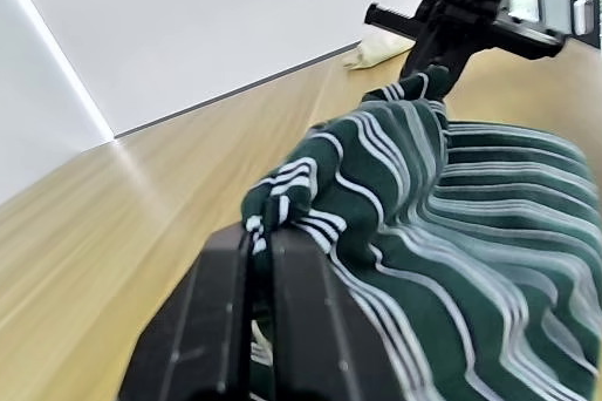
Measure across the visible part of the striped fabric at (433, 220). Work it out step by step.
True span ~ 12.4 cm
Edge pixels: (341, 117), (591, 397)
Apparent span = sqrt((591 - 341)**2 + (397 - 117)**2) = 375 px
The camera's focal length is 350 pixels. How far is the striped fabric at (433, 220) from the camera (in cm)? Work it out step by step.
Depth = focal length * true span / apparent span = 350 * 12.4 / 375 = 11.6 cm
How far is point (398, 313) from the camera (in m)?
0.114
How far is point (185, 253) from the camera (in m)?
0.312
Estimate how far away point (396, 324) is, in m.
0.112
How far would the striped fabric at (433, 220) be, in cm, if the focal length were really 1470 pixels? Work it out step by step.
Depth = focal length * true span / apparent span = 1470 * 12.4 / 375 = 48.6 cm
